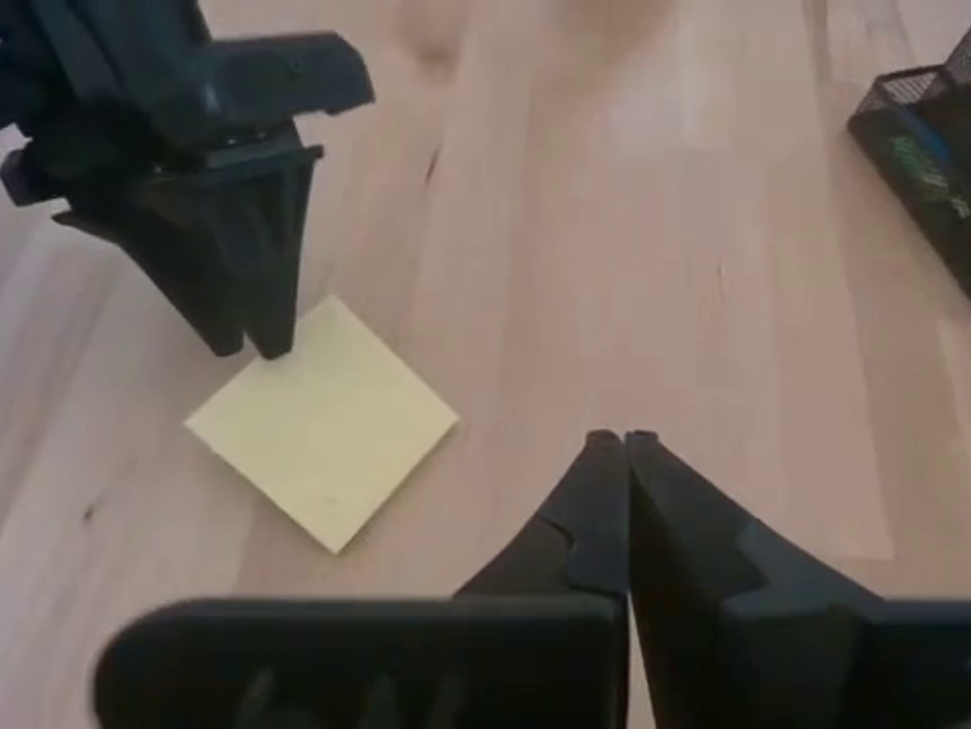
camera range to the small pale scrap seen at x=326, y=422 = 27.0 centimeters
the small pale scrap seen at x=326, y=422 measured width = 7.7 centimeters
